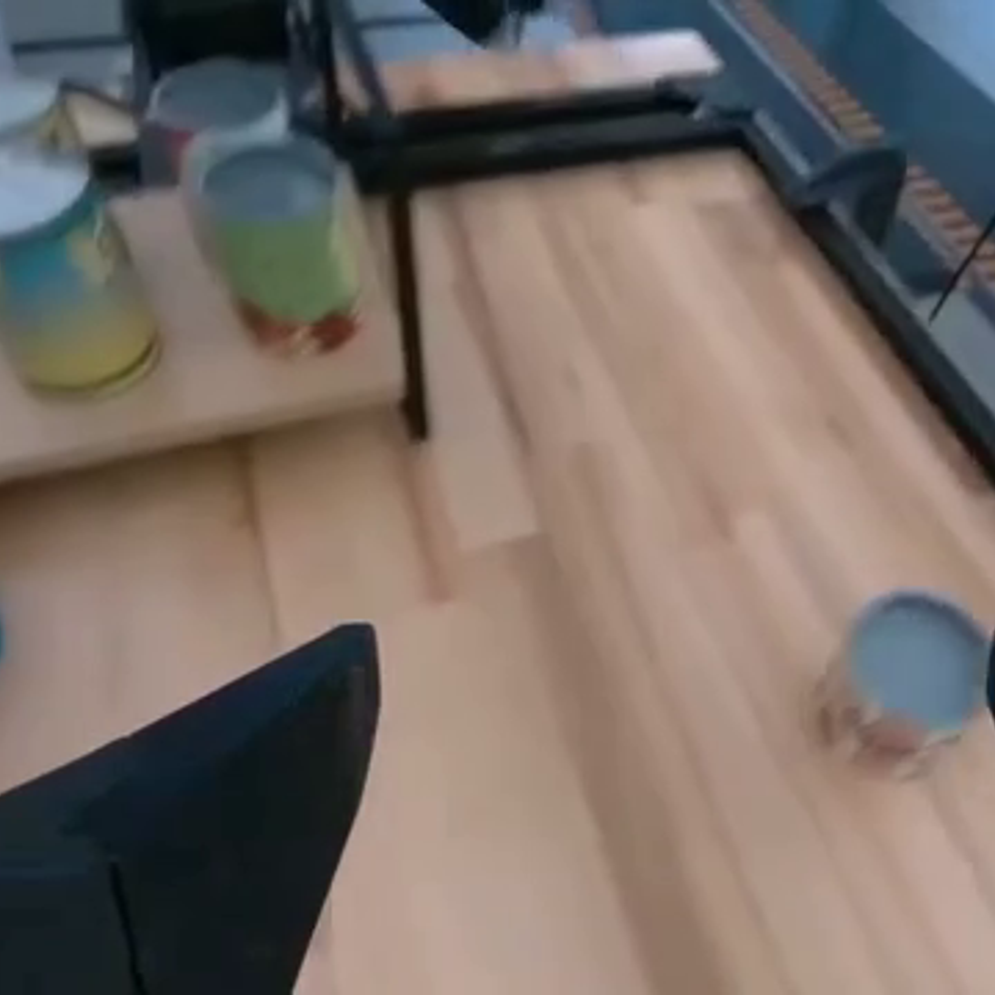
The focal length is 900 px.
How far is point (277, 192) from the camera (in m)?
0.413
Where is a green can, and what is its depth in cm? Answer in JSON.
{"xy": [272, 183], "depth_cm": 41.4}
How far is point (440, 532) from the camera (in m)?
0.459
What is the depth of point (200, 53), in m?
0.504
